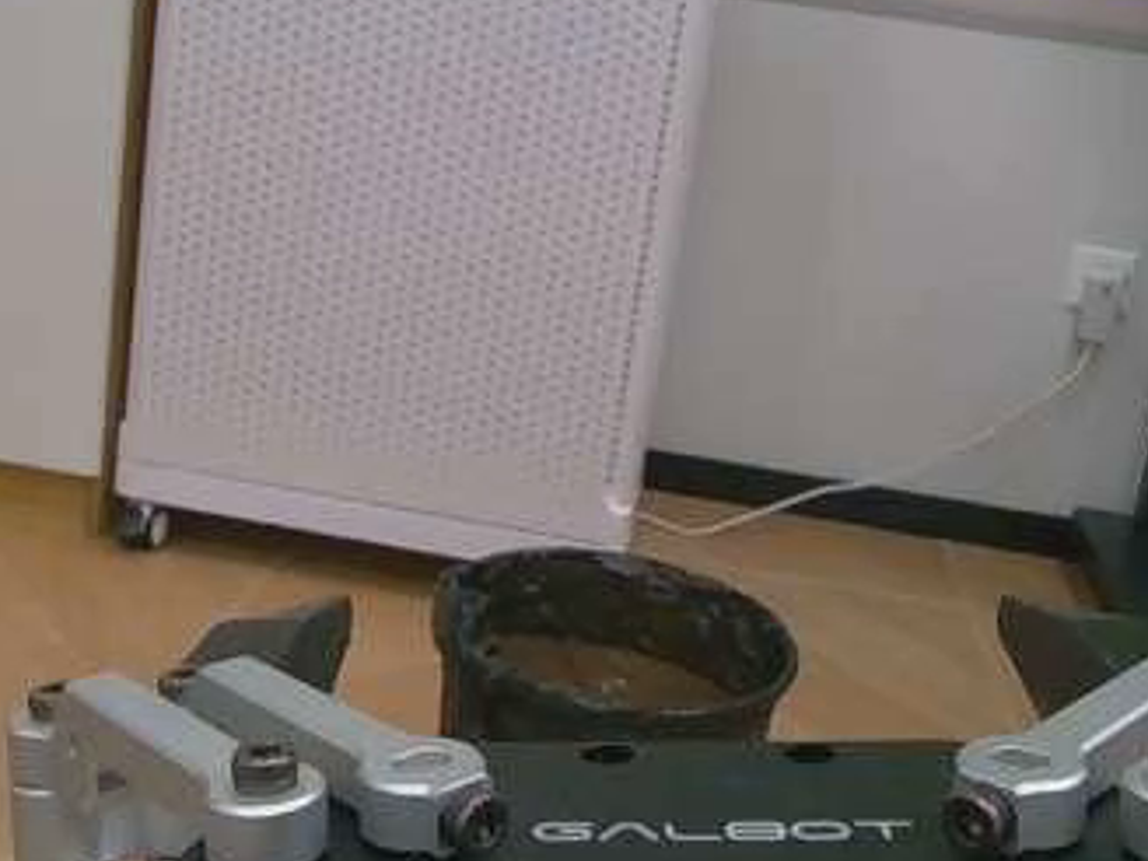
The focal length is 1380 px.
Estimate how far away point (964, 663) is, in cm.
153.6
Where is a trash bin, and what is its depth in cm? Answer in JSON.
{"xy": [610, 649], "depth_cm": 100.6}
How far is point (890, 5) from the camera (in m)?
1.80
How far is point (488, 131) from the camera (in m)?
1.38
